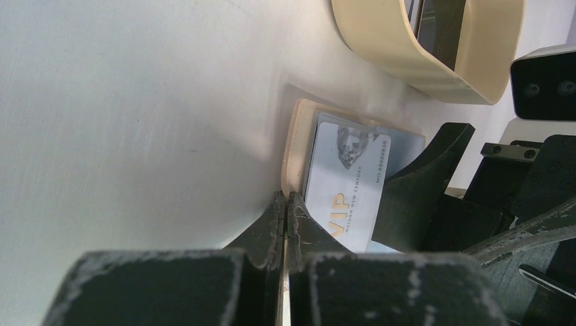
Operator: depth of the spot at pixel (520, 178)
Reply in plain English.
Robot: Its depth is about 17.6 centimeters.
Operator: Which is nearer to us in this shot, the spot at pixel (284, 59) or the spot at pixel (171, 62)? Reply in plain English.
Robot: Pretty sure it's the spot at pixel (171, 62).
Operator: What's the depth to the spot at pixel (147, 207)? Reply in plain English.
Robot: Estimated at 10.6 centimeters.
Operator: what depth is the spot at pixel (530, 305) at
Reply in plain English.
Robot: Close to 10.4 centimeters.
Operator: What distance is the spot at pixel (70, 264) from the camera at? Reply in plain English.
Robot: 9.3 centimeters from the camera.
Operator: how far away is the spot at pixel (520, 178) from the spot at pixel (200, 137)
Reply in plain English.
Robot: Around 18.7 centimeters.
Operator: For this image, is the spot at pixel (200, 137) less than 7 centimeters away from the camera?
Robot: no
